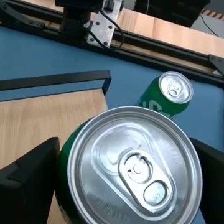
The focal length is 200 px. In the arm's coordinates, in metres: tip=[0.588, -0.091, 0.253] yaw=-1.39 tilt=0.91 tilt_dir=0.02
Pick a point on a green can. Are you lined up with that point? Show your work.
Green can: pixel (130, 168)
Going straight down, the gripper lands at: (123, 146)
Offset right in the image: about -0.004 m
Offset up in the image: about -0.017 m
Image right, in the arm's axes = (cos(yaw), sin(yaw)) = (cos(-1.39), sin(-1.39)) = (0.180, -0.984)
Image up, in the arm's axes = (-sin(yaw), cos(yaw)) = (0.984, 0.180)
Move = offset right * image right + offset up * image up = -0.004 * (0.180, -0.984) + (-0.017) * (0.984, 0.180) = (-0.017, 0.001) m
Target = tip + move = (0.588, -0.091) + (-0.017, 0.001) = (0.571, -0.090) m
Length of the move = sqrt((-0.017)^2 + 0.001^2) = 0.017 m
Lined up (within 0.02 m)? 0.017 < 0.02, so yes
